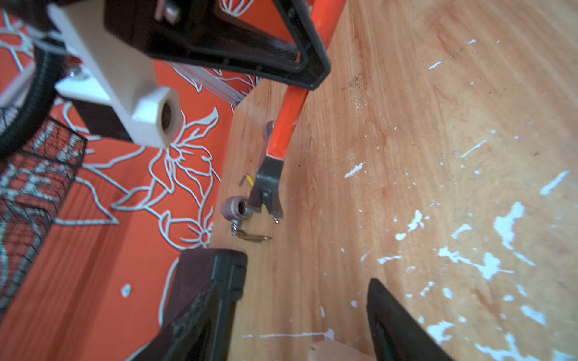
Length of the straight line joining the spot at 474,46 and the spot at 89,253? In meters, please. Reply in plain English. Best guess: 0.630 m.
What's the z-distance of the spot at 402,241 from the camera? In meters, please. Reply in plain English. The camera is 0.196 m from the spot at 402,241.
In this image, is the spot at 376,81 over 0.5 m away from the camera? No.
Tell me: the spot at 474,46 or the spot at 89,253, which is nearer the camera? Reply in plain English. I'd say the spot at 474,46.
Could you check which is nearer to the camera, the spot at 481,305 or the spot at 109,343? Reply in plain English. It's the spot at 481,305.
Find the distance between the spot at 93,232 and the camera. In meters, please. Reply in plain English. Maybe 0.378 m.
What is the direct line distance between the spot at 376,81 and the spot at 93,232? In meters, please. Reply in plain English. Looks like 0.546 m.
